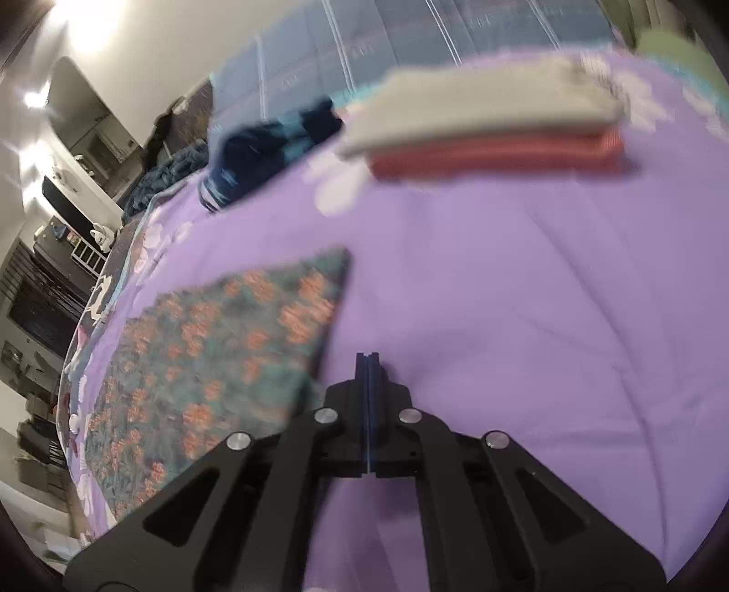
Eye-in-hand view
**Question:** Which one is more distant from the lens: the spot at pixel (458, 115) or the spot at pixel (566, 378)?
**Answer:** the spot at pixel (458, 115)

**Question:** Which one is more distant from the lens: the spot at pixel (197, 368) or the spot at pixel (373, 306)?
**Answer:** the spot at pixel (197, 368)

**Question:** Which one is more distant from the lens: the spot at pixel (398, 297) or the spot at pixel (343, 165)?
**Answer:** the spot at pixel (343, 165)

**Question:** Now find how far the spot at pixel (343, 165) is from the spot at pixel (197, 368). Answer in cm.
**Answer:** around 22.8 centimetres

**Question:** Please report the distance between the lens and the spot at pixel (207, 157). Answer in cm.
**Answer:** around 96.0 centimetres

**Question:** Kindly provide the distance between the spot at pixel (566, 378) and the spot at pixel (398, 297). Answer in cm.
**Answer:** around 8.8 centimetres

